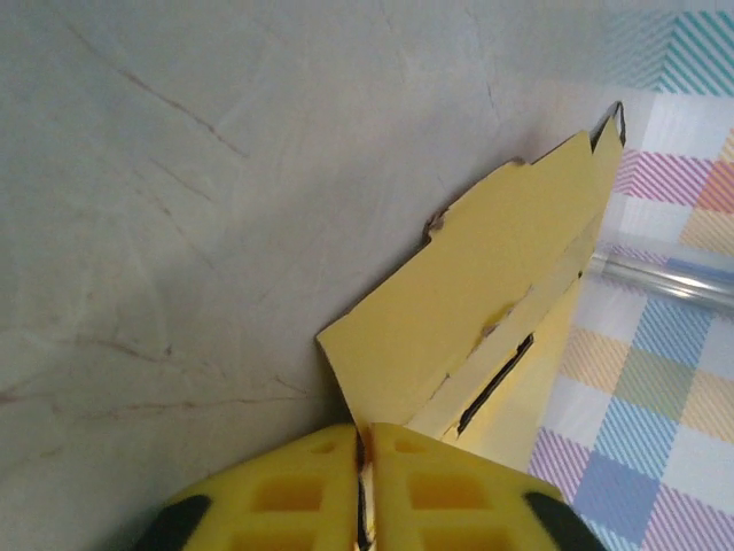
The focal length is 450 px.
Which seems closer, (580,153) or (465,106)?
(465,106)

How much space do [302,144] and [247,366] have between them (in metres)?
0.033

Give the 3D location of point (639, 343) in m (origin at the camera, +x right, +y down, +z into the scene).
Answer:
(0.437, 0.105, 0.699)

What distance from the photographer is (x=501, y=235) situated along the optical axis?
0.127m

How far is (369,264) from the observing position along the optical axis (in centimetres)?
8.8

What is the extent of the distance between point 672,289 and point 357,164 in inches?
31.33

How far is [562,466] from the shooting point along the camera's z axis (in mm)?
650

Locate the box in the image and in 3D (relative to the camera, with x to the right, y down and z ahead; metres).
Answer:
(493, 288), at (0.037, 0.003, 0.126)

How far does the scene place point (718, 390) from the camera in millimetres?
637

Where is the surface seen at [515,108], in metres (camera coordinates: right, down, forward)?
(0.045, -0.048, 0.129)

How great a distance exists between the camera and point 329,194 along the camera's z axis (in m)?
0.071

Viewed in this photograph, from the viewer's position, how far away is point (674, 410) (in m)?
0.641

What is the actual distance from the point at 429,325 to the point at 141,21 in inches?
3.23

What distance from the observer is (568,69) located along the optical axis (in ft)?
0.531

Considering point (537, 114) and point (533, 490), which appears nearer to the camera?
point (533, 490)

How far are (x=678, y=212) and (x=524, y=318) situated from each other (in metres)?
0.594

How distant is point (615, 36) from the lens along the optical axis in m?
0.213

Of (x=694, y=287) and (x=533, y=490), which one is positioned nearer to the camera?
(x=533, y=490)
